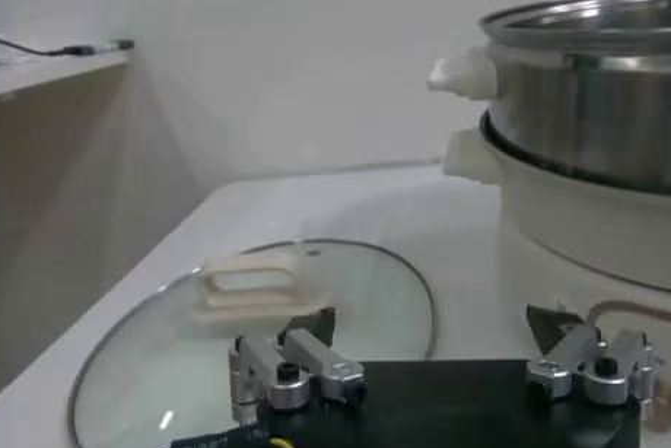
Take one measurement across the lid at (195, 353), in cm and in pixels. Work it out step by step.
Physical size: about 29.1 cm
Endpoints: (70, 399), (418, 273)
Apparent size = sqrt((418 - 70)^2 + (399 - 273)^2) = 370 px
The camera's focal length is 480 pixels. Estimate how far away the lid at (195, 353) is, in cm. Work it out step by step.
Depth = focal length * physical size / apparent size = 480 * 29.1 / 370 = 37.8 cm
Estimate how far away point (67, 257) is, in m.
0.820
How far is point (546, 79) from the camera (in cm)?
24.6
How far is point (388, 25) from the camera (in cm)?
63.5
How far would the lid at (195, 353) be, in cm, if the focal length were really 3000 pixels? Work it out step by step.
Depth = focal length * physical size / apparent size = 3000 * 29.1 / 370 = 235.9 cm
